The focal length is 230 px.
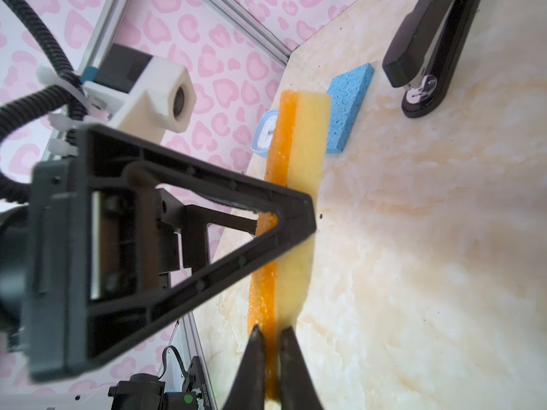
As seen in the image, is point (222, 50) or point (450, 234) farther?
point (222, 50)

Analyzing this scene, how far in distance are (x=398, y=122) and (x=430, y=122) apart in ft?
0.120

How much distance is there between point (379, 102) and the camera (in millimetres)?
294

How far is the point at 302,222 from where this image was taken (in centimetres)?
8.8

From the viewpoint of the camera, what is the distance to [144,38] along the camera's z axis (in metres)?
0.545

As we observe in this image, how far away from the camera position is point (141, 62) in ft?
0.421

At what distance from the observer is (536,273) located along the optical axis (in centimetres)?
13.9

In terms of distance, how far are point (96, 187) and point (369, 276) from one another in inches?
8.97

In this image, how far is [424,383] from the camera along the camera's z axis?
0.540 feet

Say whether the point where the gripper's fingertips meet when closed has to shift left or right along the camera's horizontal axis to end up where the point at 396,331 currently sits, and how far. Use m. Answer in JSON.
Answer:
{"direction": "right", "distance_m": 0.103}

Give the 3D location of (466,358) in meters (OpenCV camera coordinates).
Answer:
(0.127, 0.094, 0.151)

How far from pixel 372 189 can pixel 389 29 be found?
23.1 cm

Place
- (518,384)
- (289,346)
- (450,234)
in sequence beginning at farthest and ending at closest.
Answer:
(450,234) → (518,384) → (289,346)

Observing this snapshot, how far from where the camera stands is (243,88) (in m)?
0.666

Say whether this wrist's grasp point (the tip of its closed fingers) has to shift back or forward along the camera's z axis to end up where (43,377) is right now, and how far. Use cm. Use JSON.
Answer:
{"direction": "back", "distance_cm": 4.0}

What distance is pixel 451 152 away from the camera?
0.664ft

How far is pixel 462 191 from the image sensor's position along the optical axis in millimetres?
185

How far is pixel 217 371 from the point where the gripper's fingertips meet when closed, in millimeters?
390

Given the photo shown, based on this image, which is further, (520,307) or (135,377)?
(135,377)

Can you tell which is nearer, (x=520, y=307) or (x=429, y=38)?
(x=520, y=307)

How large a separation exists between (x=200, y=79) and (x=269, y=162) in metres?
0.619

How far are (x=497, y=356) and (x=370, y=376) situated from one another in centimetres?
9.2

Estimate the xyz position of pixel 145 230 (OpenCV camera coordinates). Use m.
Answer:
(-0.043, 0.008, 0.077)

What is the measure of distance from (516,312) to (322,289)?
0.527 feet

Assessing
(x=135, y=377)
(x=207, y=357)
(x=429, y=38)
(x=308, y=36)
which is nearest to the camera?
(x=429, y=38)

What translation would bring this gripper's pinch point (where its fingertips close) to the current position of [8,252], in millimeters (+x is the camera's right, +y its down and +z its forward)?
(-108, -33, 0)

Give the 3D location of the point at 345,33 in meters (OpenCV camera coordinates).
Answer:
(0.131, -0.292, 0.419)
